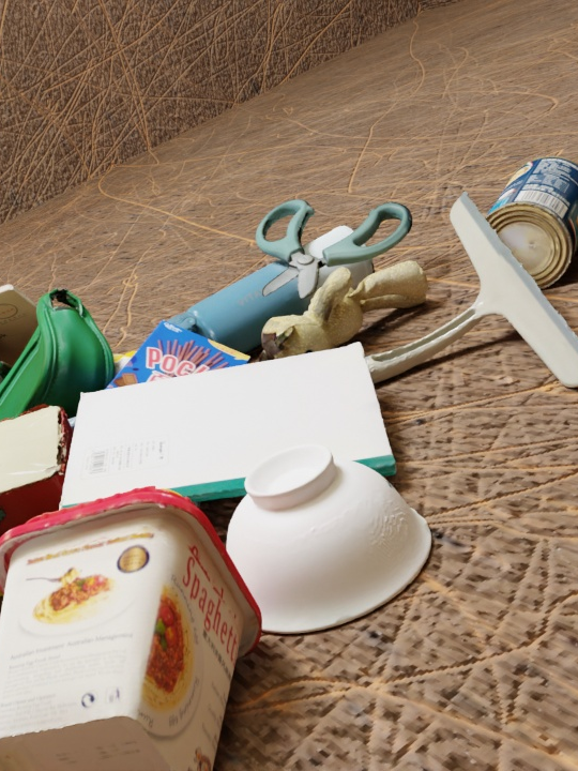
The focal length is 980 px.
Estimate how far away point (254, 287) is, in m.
0.881
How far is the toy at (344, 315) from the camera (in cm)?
81.8
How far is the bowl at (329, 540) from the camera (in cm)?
53.6
